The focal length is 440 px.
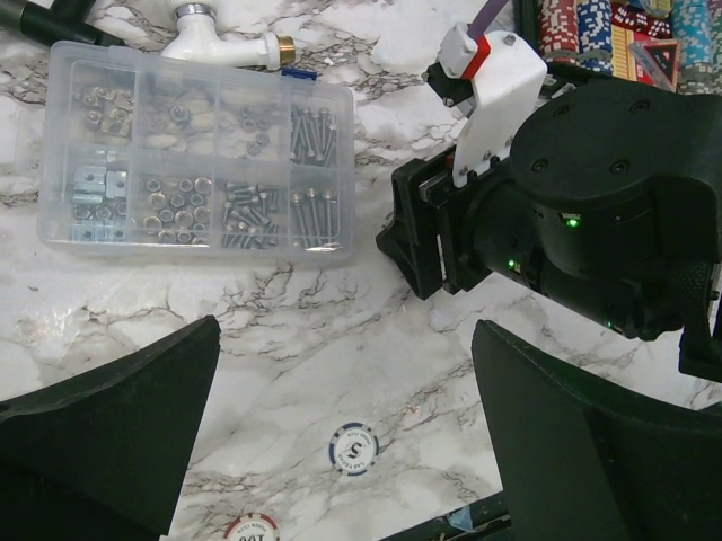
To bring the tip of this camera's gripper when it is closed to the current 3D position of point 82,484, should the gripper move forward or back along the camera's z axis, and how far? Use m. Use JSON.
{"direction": "back", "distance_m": 0.072}

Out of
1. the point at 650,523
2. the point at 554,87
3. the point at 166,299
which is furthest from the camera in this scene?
the point at 554,87

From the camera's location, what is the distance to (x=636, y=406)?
0.076 metres

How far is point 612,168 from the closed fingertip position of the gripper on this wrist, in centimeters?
10.7

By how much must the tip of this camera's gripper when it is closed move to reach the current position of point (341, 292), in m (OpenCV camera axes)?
(-0.012, -0.005, 0.211)

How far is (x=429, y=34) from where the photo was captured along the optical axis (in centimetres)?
42.2

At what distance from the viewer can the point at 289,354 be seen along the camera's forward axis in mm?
341

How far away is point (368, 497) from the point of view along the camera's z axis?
13.61 inches

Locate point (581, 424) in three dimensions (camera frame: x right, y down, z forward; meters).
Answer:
(0.037, 0.025, 0.075)

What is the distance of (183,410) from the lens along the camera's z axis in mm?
119

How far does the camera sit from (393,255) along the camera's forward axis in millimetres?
355

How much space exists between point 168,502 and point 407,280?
0.255 meters

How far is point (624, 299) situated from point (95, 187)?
1.084 feet

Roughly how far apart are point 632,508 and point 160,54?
37.9cm

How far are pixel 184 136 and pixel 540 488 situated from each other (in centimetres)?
33.4

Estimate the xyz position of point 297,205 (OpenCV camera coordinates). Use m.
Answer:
(-0.053, -0.056, 0.350)

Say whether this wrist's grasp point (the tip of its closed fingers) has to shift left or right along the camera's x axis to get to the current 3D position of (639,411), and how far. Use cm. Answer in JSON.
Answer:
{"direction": "right", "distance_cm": 5.2}

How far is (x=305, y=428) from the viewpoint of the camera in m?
0.337

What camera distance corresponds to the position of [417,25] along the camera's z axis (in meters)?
0.419

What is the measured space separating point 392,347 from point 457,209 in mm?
149

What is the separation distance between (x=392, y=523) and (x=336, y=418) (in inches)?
3.76

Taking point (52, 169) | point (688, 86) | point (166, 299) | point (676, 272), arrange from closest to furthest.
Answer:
1. point (676, 272)
2. point (52, 169)
3. point (166, 299)
4. point (688, 86)

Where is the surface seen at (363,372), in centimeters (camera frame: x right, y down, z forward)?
(0.0, 7.8, 35.7)

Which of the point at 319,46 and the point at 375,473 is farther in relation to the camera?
the point at 319,46

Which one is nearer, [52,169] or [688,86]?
[52,169]

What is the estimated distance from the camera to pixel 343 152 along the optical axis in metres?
0.351

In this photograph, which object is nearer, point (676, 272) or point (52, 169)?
point (676, 272)
